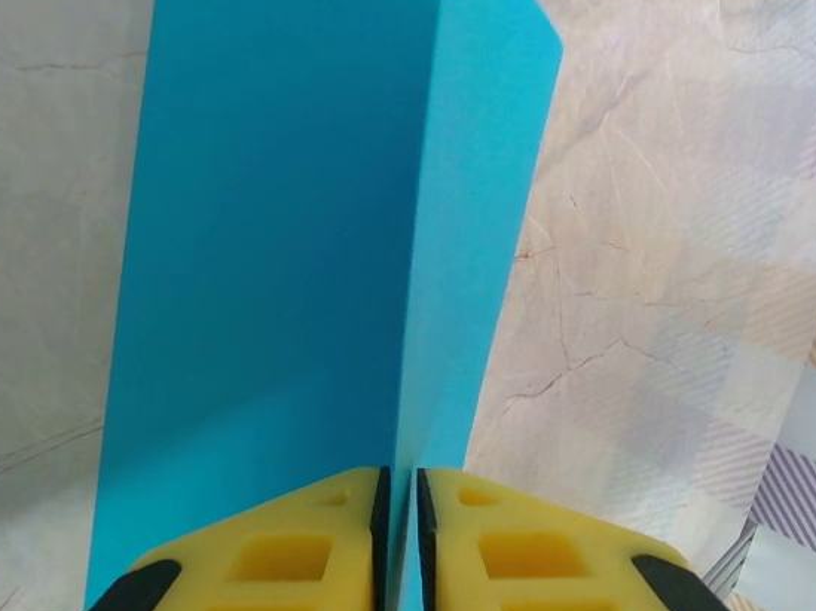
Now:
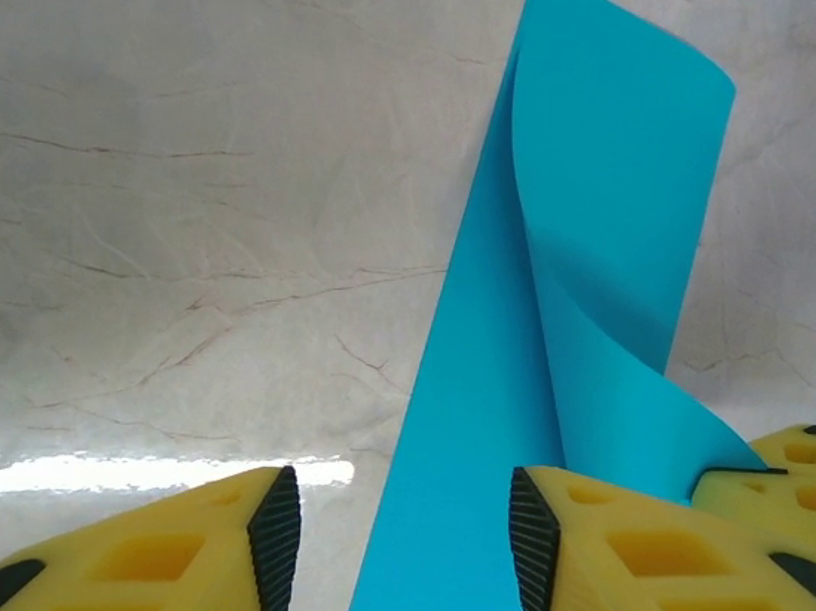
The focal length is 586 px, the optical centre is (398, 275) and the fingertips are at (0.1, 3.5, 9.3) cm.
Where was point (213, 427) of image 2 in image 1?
out of view
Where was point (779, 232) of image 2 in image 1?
[623, 213]
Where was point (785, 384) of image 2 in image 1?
[632, 370]
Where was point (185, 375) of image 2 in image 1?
out of view
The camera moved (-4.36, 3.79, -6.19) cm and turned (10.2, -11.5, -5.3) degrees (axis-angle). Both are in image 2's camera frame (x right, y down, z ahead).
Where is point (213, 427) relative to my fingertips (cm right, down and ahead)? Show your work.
Match in image 1: out of view, so can't triangulate
Depth ≈ 13.2 cm
Right of the camera = (x - centre x) * depth / focal length = (213 - 398) * 13.2 / 586 = -4.2 cm
Down from the camera = (y - centre y) * depth / focal length = (427 - 275) * 13.2 / 586 = 3.4 cm
From the fingertips = (right, down, depth) - fingertips = (-4.2, 3.4, 13.2) - (0.1, 3.5, 9.3) = (-4.3, -0.1, 3.9) cm
Between the fingers? no
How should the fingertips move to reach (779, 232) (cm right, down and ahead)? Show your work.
Match in image 1: (623, 213)
Lens distortion: small
Corrected for the turn = (623, 213) rotated by (-10.2, 11.5, 5.3) degrees = (772, 346)
Shift in y = 346 - 232 = 114 px
Pixels from centre = 346 - 275 = 71 px
Depth = (focal length * move down - pixels from centre * move ahead) / shift = (586 * 3.79 - 71 * (-6.19)) / 114 = (2220.94 - (-439.49)) / 114 = 2660.43 / 114 = 23.3 cm
Right of the camera ≈ 15.3 cm
Down from the camera ≈ -1.7 cm
From the fingertips = (right, down, depth) - fingertips = (15.3, -1.7, 23.3) - (0.1, 3.5, 9.3) = (15.2, -5.2, 14.0) cm
Between the fingers? no
